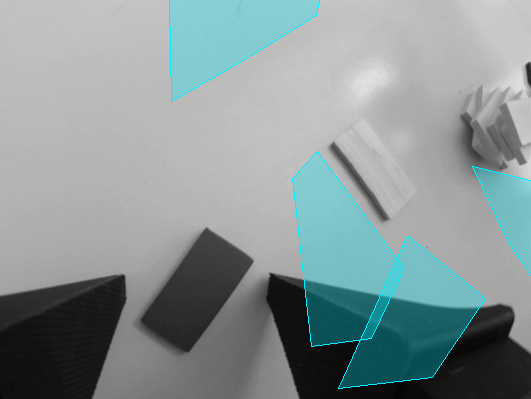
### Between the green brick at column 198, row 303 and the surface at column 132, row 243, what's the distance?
~1.3 inches.

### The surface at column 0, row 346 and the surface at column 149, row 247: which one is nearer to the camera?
The surface at column 0, row 346.

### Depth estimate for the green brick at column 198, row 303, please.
~4.3 inches.

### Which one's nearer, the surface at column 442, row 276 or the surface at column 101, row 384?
The surface at column 101, row 384.

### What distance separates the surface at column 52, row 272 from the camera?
~4.1 inches.

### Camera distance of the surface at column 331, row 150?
~5.2 inches.

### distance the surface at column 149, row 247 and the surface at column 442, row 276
~5.1 inches.

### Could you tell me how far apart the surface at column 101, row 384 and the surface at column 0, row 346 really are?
~3.1 inches.

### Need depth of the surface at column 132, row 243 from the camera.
~4.4 inches.

